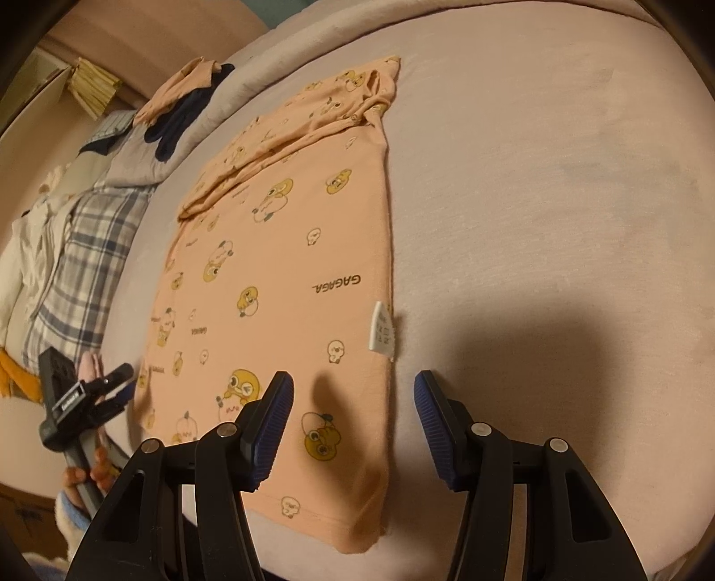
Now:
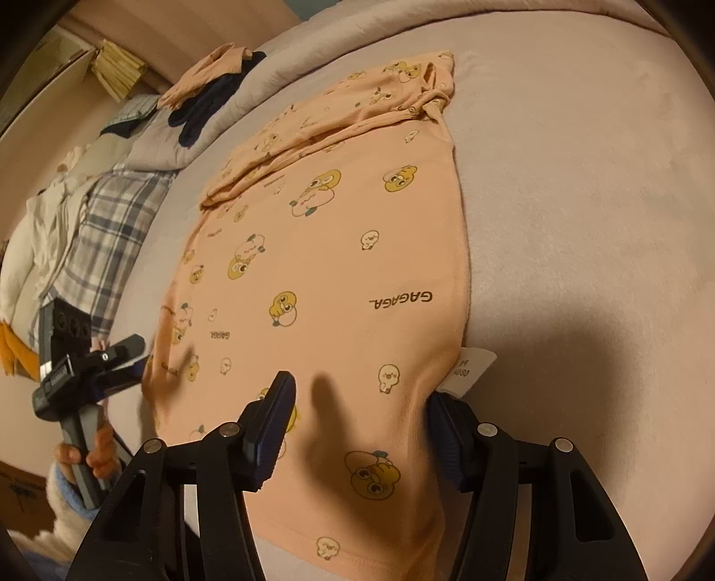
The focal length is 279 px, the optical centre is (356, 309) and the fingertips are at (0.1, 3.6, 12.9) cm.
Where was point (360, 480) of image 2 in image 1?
[311, 442]
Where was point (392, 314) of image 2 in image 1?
[330, 297]
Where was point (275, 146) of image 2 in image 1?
[241, 159]
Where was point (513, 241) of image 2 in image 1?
[428, 224]
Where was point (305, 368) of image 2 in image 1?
[267, 351]
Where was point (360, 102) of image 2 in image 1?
[314, 112]
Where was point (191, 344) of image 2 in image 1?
[175, 343]
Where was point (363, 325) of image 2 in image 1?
[309, 308]
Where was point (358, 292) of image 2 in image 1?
[304, 281]
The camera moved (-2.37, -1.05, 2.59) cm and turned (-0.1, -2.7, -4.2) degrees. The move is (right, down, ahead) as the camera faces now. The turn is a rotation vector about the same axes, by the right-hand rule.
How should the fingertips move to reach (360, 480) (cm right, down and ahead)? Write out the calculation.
Match in image 1: (311, 442)
Lens distortion: too large to triangulate
Depth ≈ 10.5 cm
Right of the camera ≈ 0.2 cm
Down from the camera ≈ 7.4 cm
Offset = (right, down, depth) - fingertips = (0.2, 7.4, 10.5) - (0.1, 3.6, 12.9) = (0.1, 3.8, -2.4) cm
Between the fingers? no
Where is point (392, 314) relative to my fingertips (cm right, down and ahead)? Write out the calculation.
Match in image 1: (330, 297)
Lens distortion: small
With the camera's turn undone = (330, 297) rotated by (0.1, 2.7, 4.2) degrees = (344, 295)
Shift in x = 344 - 392 = -48 px
Pixels from centre = 344 - 356 = -12 px
Depth = (focal length * move right - pixels from centre * move ahead) / shift = (279 * (-2.37) - (-12) * 2.59) / (-48) = (-661.23 - (-31.08)) / (-48) = -630.15 / (-48) = 13.1 cm
Right of the camera = (x - centre x) * depth / focal length = (392 - 356) * 13.1 / 279 = 1.7 cm
Down from the camera = (y - centre y) * depth / focal length = (314 - 309) * 13.1 / 279 = 0.2 cm
Offset = (right, down, depth) - fingertips = (1.7, 0.2, 13.1) - (0.1, 3.6, 12.9) = (1.6, -3.4, 0.2) cm
Between the fingers? no
